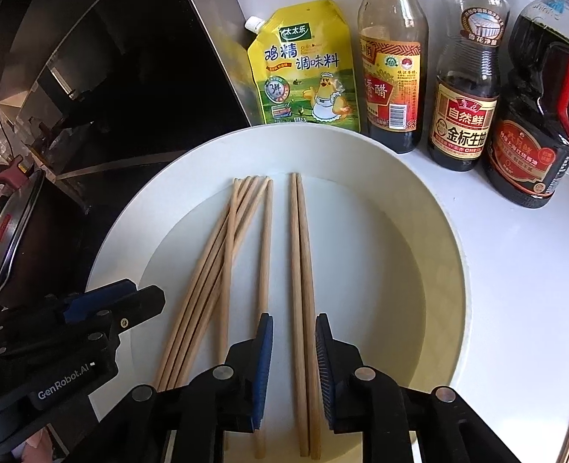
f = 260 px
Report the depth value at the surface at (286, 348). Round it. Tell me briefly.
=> It's 17 cm away.
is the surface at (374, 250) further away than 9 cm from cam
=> Yes
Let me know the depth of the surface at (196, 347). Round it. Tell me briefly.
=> The camera is 19 cm from the surface at (196, 347).
